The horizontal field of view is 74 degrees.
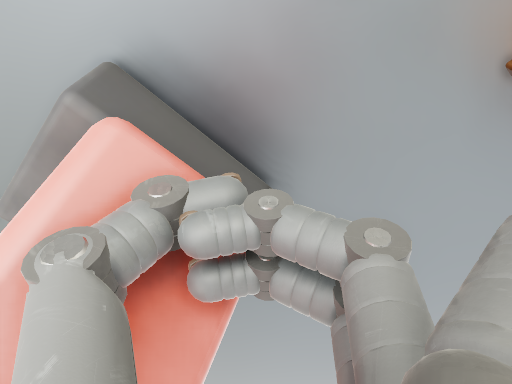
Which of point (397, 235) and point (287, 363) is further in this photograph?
point (287, 363)

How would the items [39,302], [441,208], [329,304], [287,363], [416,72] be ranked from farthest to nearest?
[287,363] > [441,208] > [416,72] > [329,304] > [39,302]

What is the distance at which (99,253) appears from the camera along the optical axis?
0.089 m

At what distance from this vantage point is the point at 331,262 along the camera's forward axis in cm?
9.2

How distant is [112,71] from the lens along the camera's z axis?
17.0 cm

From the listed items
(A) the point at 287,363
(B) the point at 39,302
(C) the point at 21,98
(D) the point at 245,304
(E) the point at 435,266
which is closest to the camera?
(B) the point at 39,302

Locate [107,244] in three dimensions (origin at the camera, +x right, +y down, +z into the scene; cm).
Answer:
(-4.1, 1.5, 9.3)

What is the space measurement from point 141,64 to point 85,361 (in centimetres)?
15.5

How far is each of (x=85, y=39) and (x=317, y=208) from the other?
0.169 meters

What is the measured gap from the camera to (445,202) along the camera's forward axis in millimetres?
223

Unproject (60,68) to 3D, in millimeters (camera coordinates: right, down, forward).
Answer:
(-107, -67, 184)

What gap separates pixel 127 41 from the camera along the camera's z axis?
173 mm

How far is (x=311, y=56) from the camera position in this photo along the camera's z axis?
0.172m

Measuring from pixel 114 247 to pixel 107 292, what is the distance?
0.61 inches

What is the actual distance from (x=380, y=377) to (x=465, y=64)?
0.167 meters

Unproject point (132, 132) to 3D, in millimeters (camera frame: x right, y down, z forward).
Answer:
(-48, -23, 132)

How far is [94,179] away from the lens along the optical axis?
119 mm

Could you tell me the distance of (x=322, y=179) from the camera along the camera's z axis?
218 millimetres

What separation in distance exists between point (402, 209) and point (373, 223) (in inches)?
5.89

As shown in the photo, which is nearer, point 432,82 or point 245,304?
point 432,82

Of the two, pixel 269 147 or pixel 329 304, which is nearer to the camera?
pixel 329 304

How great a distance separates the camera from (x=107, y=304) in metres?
0.079

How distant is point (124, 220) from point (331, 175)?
14.6cm
